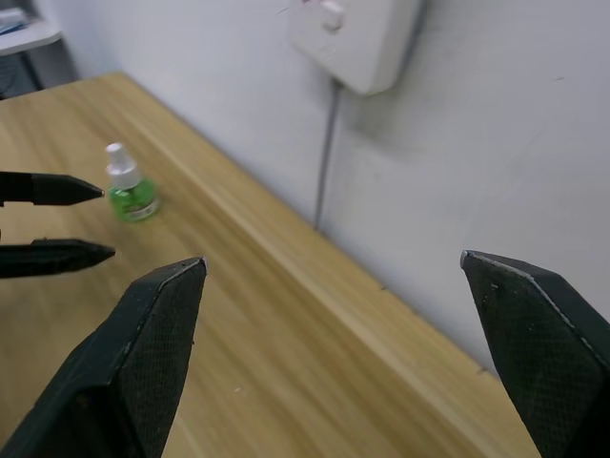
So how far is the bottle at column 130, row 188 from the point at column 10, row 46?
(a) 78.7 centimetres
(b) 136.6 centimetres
(a) 78.7 centimetres
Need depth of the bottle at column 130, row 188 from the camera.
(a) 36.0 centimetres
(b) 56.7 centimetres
(a) 36.0 centimetres
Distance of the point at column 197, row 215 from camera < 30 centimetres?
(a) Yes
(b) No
(b) No
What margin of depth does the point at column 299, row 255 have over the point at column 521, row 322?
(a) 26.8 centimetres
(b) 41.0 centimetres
(a) 26.8 centimetres
